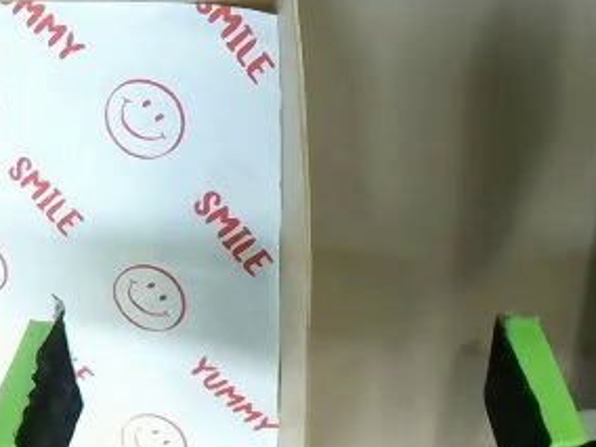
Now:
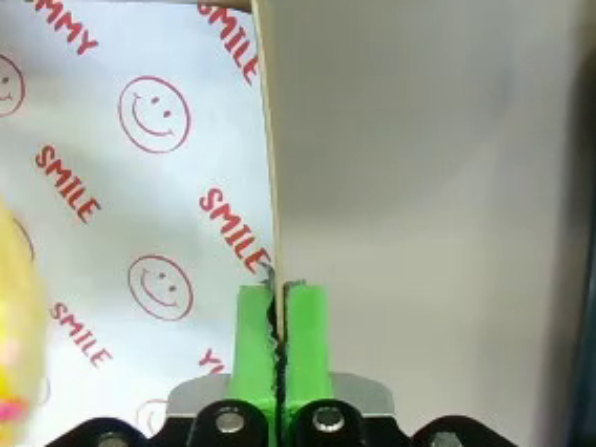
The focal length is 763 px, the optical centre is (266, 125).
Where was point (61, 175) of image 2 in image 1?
moved
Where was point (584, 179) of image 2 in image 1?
out of view
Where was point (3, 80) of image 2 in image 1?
moved
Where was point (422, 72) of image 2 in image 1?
out of view
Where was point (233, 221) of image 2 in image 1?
moved
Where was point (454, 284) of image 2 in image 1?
[381, 406]
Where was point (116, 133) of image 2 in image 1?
moved
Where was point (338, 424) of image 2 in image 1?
on the gripper
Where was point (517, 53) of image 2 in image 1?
out of view
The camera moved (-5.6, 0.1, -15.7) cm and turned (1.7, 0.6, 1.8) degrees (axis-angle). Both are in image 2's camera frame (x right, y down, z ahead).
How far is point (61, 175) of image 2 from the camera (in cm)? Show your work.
Same point in image 1: it moved, so can't triangulate
Depth ≈ 18.0 cm
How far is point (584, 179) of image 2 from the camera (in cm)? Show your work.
Same point in image 1: out of view, so can't triangulate
Depth ≈ 30.9 cm
